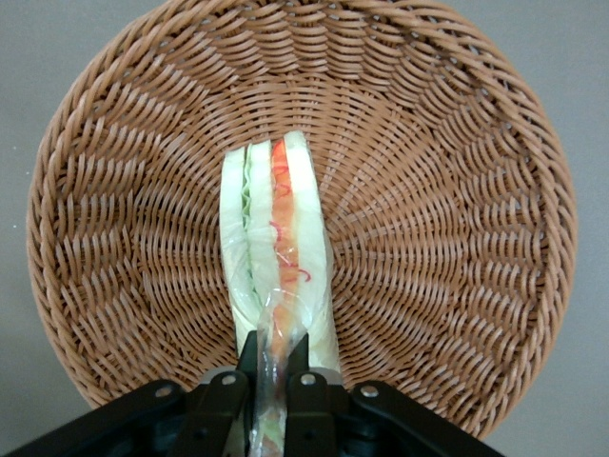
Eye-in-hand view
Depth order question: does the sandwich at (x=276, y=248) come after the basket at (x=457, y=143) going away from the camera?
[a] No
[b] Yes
a
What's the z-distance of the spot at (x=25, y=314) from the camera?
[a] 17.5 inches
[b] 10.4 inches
b
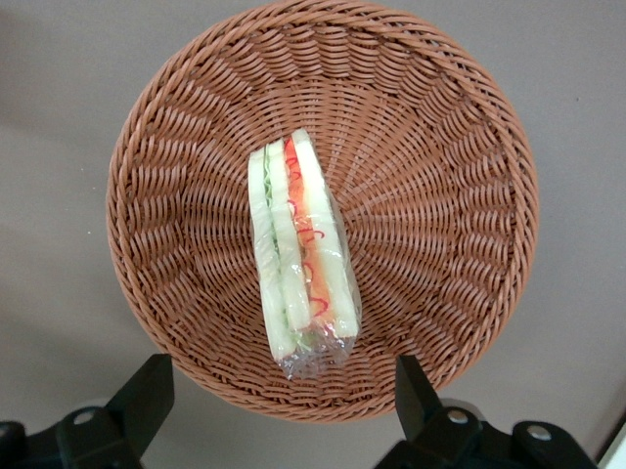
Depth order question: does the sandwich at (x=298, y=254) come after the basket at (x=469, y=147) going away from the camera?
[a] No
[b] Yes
a
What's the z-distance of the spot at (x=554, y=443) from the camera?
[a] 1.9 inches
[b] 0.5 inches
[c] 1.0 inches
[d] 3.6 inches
d
